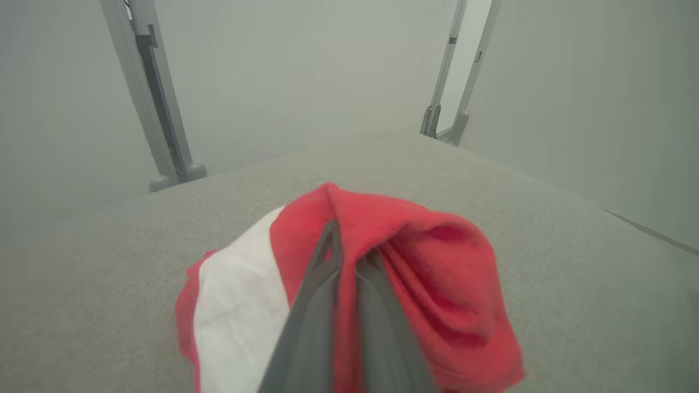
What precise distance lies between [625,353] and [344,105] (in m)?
0.766

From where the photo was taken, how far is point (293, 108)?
2.239 ft

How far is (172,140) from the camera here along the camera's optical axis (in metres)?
0.530

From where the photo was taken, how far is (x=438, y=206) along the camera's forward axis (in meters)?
0.296

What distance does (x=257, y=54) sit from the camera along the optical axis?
1.819 feet

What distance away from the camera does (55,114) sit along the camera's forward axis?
1.232 feet

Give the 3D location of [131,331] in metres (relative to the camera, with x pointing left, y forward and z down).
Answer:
(0.131, 0.158, 0.075)

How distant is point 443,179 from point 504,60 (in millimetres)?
793

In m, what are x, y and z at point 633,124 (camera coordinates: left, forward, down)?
(-0.766, 0.681, -0.224)

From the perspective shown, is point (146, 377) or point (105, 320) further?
point (105, 320)

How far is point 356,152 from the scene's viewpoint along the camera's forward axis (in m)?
0.403

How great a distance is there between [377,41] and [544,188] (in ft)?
2.040

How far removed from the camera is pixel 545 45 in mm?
776

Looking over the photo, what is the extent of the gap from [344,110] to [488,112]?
21.76 inches

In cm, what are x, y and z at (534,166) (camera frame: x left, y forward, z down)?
(-64.4, 91.5, -14.3)

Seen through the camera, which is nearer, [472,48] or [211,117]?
[211,117]

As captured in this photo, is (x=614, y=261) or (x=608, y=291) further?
(x=614, y=261)

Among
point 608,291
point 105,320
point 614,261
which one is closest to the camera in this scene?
point 105,320

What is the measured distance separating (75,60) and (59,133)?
112mm

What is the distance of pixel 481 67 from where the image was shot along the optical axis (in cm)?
93.6

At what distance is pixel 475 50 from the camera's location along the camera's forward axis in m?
0.962

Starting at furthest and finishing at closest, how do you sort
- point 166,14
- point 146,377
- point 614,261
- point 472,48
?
1. point 472,48
2. point 166,14
3. point 614,261
4. point 146,377

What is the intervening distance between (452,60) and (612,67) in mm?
513
